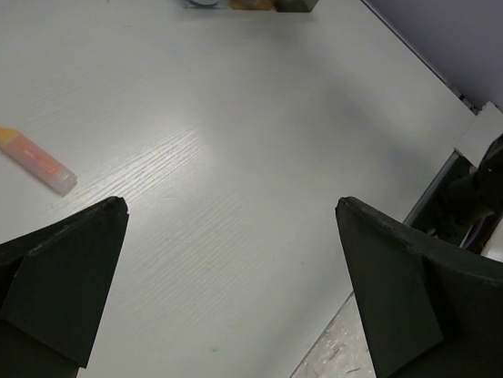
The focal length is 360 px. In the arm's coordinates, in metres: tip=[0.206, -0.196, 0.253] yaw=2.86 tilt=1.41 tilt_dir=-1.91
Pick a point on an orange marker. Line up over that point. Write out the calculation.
Orange marker: pixel (33, 158)
Spot straight below the gripper: (160, 296)
Offset right in the picture ≈ -0.141 m
Offset up in the picture ≈ 0.120 m
Picture right, in the arm's axes = (cos(yaw), sin(yaw)) = (cos(2.86), sin(2.86)) = (-0.961, 0.278)
Picture up, in the arm's axes = (-sin(yaw), cos(yaw)) = (-0.278, -0.961)
Move = offset right * picture right + offset up * picture up = -0.141 * (-0.961, 0.278) + 0.120 * (-0.278, -0.961) = (0.102, -0.155) m
New position = tip + move = (0.206, -0.196) + (0.102, -0.155) = (0.308, -0.351) m
Length of the move = sqrt(0.102^2 + (-0.155)^2) = 0.186 m
Lined up before the move (within 0.02 m)? 0.186 >= 0.02, so no
